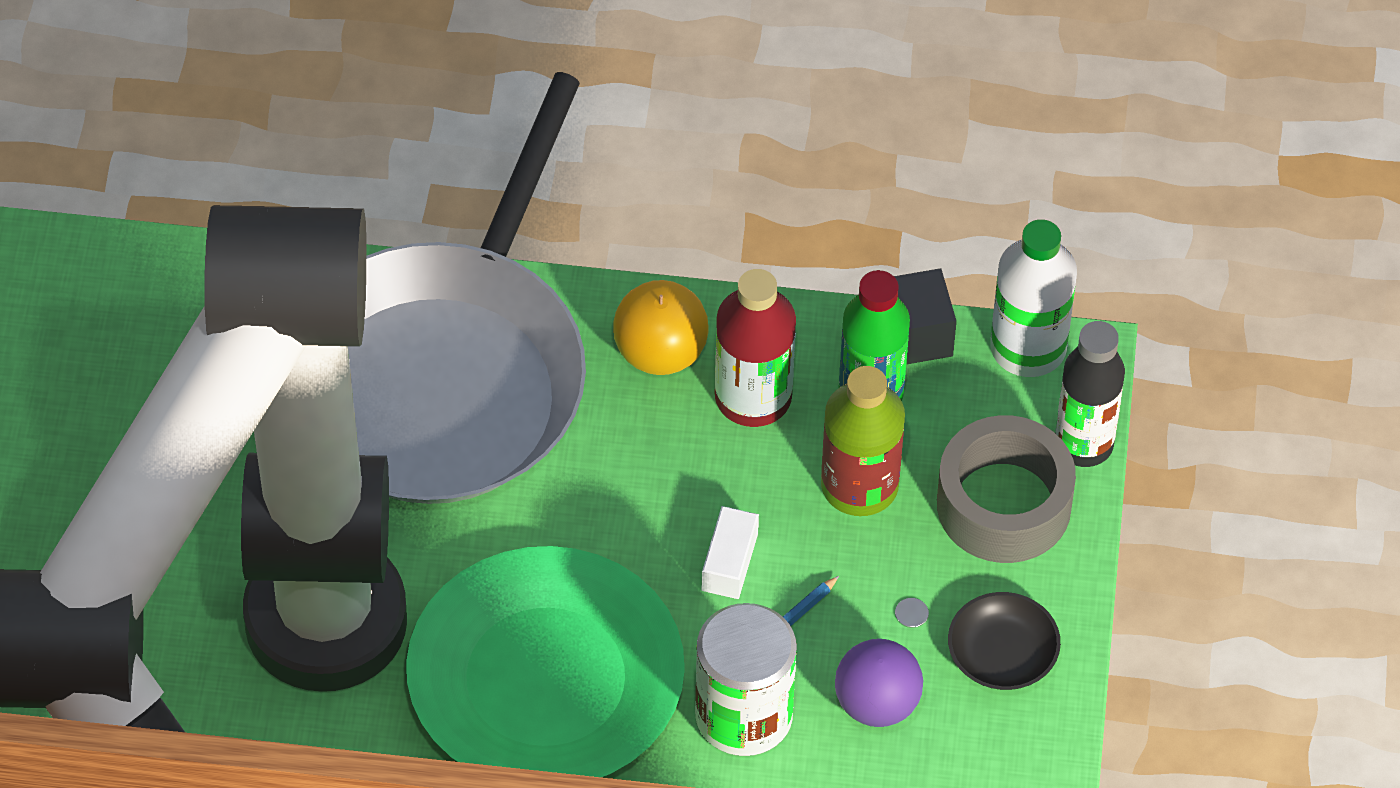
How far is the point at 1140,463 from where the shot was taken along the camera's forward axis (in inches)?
193.25

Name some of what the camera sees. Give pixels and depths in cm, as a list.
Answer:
- plate [545, 663]: 389.0 cm

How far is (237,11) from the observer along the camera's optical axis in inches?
204.27

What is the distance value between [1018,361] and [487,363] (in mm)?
419

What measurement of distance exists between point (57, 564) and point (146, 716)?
0.121 m

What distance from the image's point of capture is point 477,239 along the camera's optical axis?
504.0cm

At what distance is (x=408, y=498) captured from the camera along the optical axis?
392.1 centimetres

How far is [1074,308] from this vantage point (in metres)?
5.005

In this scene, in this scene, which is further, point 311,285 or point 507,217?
point 507,217

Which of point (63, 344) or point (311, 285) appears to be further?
point (63, 344)

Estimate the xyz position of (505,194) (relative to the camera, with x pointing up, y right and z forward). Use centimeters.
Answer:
(15.9, -15.5, 406.7)

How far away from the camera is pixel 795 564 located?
3.944m

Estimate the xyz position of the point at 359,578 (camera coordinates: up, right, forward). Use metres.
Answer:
(-0.136, -0.251, 3.764)

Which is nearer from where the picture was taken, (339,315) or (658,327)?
(339,315)

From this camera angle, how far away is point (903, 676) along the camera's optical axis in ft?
12.541

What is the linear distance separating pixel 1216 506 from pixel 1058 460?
0.968 m

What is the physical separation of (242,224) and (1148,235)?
178.8cm

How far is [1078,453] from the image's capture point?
3.980 meters
